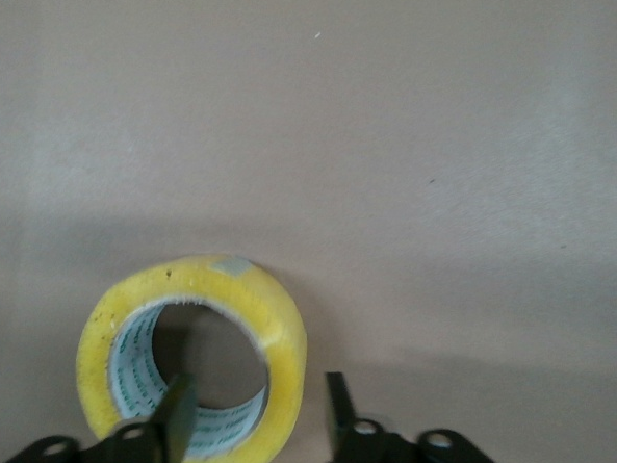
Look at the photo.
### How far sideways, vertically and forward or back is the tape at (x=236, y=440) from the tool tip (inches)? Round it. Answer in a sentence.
Getting the fingertips onto the tape at (x=236, y=440) requires moving 0 in to the left, 1 in down and 0 in forward.

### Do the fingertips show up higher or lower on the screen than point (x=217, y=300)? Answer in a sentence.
The fingertips are lower in the photo.

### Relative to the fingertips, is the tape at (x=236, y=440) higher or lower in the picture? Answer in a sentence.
In the picture, the tape at (x=236, y=440) appears lower than the fingertips.

